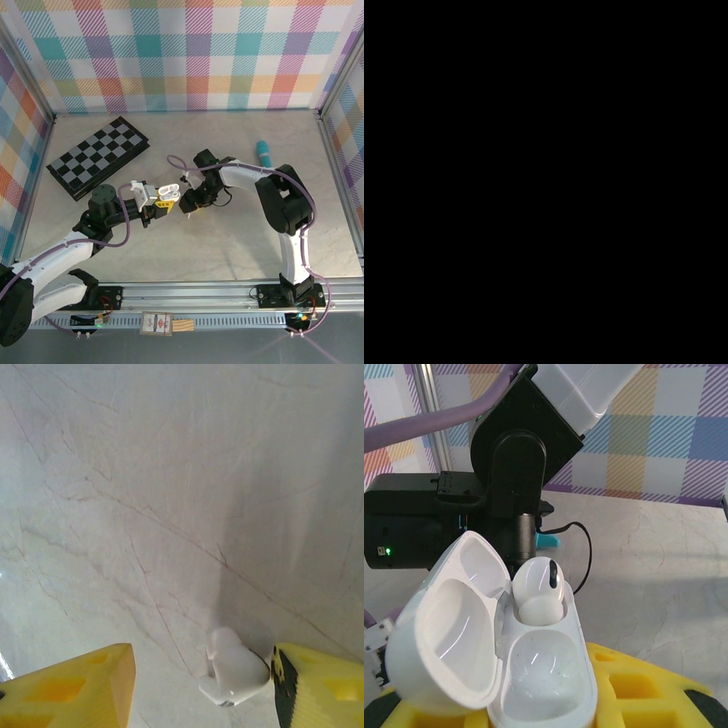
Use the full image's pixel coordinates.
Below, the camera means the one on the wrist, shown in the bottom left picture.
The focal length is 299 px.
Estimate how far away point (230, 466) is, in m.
0.089
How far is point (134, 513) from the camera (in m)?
0.118
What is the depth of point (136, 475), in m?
0.113
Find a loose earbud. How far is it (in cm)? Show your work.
Pixel: (233, 668)
Edges: (205, 650), (252, 695)
Apparent size = sqrt((252 - 205)**2 + (695 - 650)**2) = 65 px
True size ~ 2.2 cm
Distance = focal length * true size / apparent size = 299 * 2.2 / 65 = 10.1 cm
